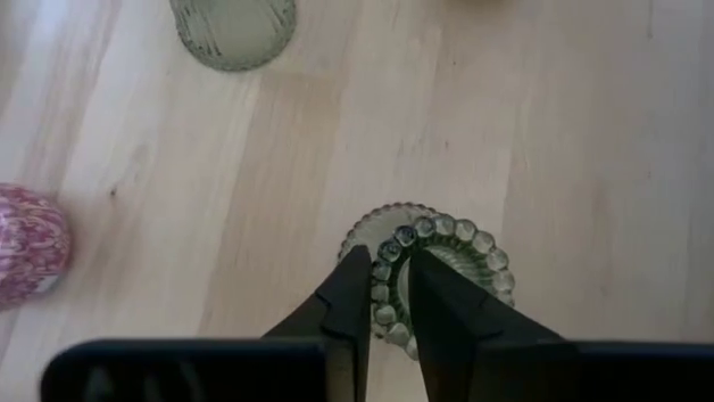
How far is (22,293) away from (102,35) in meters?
0.144

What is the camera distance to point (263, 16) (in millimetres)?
199

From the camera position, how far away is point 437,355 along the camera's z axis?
0.078 meters

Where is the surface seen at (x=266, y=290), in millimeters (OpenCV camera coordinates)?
(-46, 45, 185)

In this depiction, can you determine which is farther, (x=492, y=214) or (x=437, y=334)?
(x=492, y=214)

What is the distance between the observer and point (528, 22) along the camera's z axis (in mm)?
202

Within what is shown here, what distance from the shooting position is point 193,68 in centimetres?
20.6

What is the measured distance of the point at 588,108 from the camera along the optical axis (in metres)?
0.194

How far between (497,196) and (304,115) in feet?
0.361

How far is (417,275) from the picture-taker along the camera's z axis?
9.0cm

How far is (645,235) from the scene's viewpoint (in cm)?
18.3

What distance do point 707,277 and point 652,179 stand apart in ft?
0.175

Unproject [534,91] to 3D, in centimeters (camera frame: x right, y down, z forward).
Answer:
(9.5, -5.8, 19.6)

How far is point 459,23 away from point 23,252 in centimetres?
24.1

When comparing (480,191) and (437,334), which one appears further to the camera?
(480,191)

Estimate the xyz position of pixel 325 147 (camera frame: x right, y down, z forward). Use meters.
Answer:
(-0.017, -0.028, 0.196)

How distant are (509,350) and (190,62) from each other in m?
0.217

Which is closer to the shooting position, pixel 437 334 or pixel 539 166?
pixel 437 334

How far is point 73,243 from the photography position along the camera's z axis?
193 millimetres

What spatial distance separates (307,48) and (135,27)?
101mm

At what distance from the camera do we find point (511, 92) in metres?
0.197
